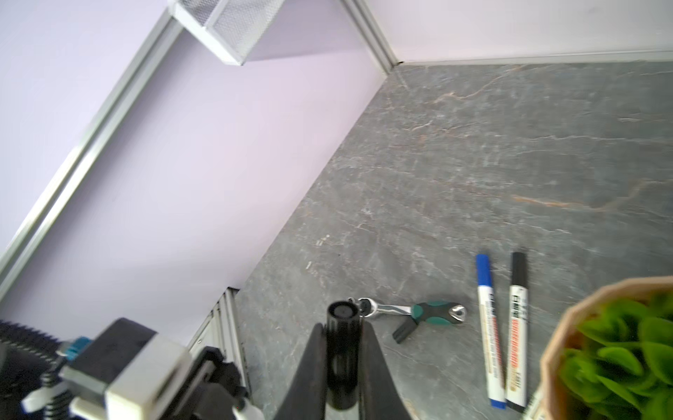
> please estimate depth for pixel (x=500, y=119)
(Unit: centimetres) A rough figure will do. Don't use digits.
Thirty-five centimetres.
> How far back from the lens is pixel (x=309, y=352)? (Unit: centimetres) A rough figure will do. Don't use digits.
Seven centimetres.
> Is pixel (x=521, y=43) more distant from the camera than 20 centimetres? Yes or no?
Yes.
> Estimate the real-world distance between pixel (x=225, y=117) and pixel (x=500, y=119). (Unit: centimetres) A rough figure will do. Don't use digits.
Fifty centimetres.
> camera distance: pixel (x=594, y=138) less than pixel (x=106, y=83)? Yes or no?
Yes.
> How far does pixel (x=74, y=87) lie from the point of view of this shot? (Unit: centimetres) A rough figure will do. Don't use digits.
Thirty-eight centimetres.
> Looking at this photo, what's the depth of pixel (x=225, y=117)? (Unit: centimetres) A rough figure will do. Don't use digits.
Fifty centimetres.
